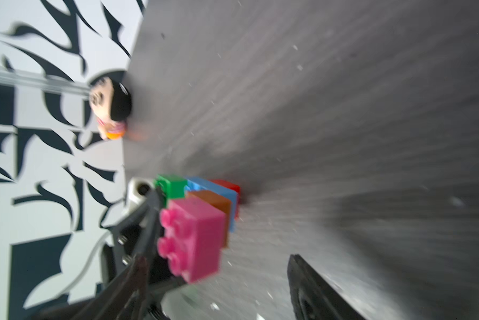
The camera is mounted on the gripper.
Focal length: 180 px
The pink brick @ x=194, y=238 is positioned to the gripper's left.
